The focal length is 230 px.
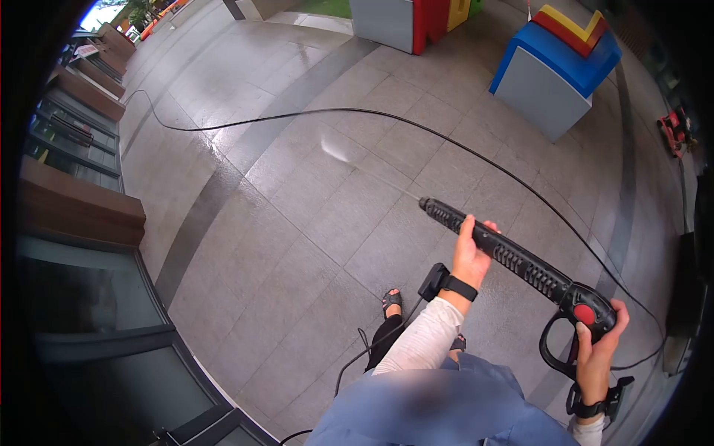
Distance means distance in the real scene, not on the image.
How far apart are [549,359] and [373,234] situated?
1.012 m

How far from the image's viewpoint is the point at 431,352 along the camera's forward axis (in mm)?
287

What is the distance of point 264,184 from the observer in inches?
53.03

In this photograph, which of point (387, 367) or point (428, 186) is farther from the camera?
point (428, 186)

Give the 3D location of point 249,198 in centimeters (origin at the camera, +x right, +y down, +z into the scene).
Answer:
(-74.8, -19.0, 133.3)

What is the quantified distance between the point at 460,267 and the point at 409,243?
0.826 m

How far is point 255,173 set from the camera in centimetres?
138.4

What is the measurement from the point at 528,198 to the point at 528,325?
780 millimetres

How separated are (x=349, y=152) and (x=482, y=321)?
48.33 inches

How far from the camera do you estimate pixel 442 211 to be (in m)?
0.469

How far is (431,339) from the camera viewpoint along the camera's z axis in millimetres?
295

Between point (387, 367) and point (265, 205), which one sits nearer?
point (387, 367)

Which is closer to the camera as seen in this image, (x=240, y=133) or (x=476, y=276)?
(x=476, y=276)

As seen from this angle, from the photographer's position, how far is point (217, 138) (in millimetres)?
1523

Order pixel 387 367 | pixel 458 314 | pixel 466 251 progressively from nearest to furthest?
pixel 387 367 < pixel 458 314 < pixel 466 251

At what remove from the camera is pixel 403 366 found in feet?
0.914

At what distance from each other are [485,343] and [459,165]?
103.6 cm

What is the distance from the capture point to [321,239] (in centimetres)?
123.0

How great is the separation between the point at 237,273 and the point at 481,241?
4.561 feet

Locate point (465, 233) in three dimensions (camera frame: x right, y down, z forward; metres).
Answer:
(0.178, 0.011, 0.380)

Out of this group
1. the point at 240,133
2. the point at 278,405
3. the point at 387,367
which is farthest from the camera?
the point at 240,133

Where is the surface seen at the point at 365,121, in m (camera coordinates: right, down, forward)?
(-0.001, -0.669, 1.333)

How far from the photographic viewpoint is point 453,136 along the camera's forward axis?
124.6cm
